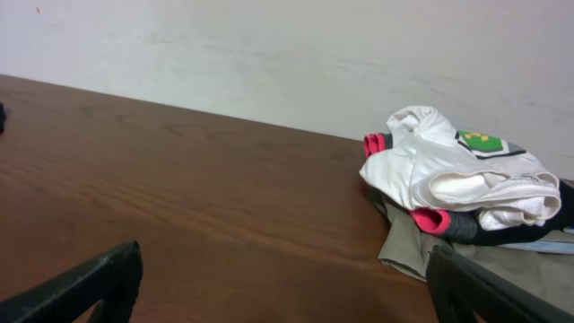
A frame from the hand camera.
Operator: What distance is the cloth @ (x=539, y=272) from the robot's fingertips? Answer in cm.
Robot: About 34.2 cm
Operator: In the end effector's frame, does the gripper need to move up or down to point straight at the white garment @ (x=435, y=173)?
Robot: Down
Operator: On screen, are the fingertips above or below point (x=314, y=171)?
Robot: Below
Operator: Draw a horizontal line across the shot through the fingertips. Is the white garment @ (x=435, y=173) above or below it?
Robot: Above
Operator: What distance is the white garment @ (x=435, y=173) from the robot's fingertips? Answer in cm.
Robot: About 30.0 cm
